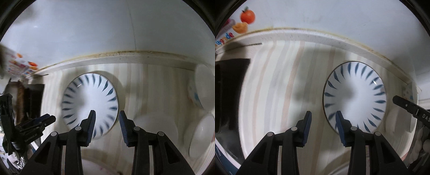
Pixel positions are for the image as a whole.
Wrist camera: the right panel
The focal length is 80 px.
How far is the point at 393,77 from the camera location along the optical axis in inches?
9.12

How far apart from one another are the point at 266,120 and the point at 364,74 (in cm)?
26.6

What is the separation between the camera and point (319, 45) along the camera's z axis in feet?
0.618

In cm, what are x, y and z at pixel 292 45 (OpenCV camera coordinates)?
(-7.8, -11.5, 17.6)

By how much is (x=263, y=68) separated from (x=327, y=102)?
0.558 ft

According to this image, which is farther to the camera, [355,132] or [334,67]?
[334,67]

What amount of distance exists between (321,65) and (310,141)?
6.71 inches

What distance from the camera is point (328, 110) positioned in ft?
0.546

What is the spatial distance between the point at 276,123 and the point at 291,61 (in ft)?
0.458

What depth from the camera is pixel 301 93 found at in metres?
0.164

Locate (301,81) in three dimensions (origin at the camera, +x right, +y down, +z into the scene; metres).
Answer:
(-0.044, -0.022, 0.168)

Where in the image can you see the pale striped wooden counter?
(279, 83)

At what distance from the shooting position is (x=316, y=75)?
17.5 centimetres

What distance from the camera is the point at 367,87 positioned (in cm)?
19.6

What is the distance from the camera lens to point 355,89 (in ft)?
0.616

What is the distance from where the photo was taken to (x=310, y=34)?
18.6 cm

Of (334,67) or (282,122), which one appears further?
(334,67)
